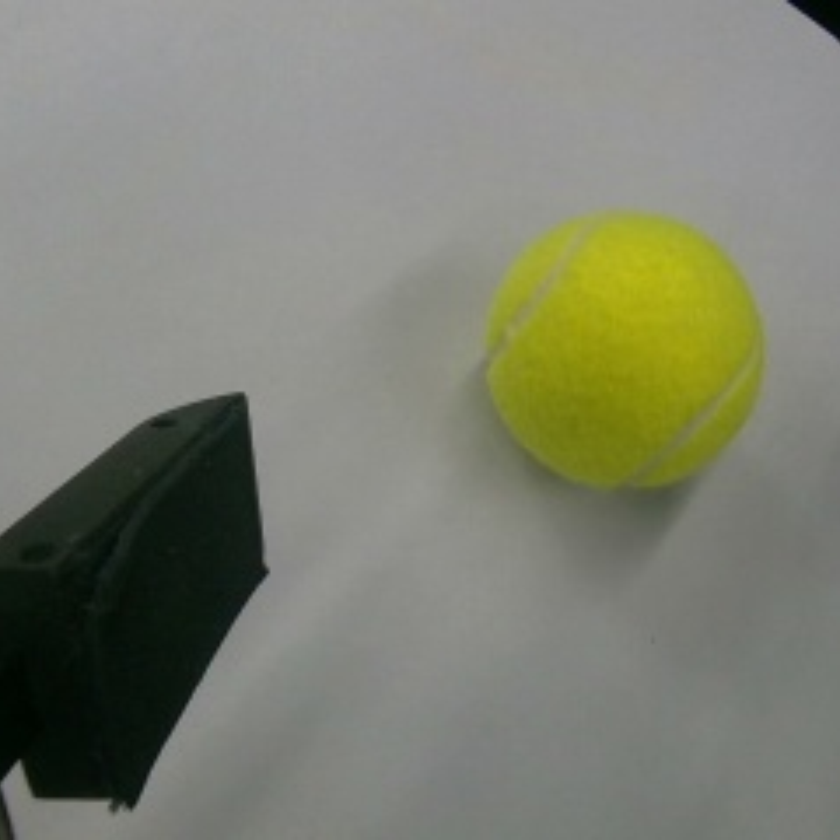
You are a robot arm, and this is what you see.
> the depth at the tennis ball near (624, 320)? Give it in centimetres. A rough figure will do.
Approx. 16cm
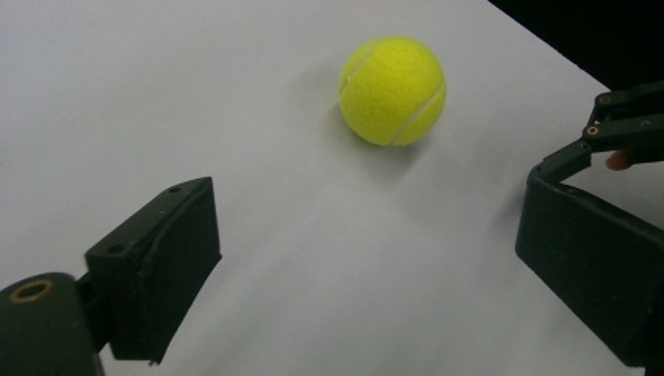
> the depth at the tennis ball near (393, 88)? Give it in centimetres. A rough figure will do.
Approx. 18cm
